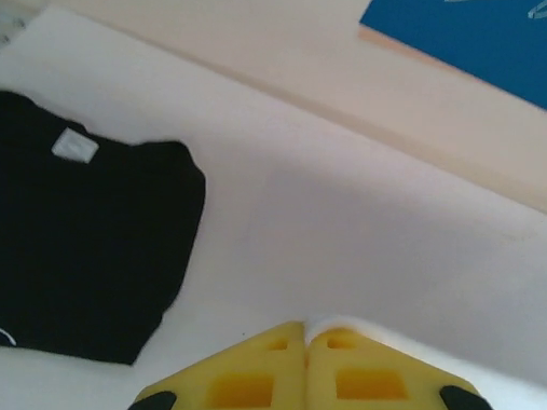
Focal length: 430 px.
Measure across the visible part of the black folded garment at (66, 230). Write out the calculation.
Real size: about 17.6 cm
Endpoints: (48, 352), (82, 126)
Apparent size = sqrt((82 - 48)^2 + (352 - 126)^2) = 229 px
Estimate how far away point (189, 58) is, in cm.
48.9
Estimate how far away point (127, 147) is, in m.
0.362
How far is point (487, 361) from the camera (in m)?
0.423
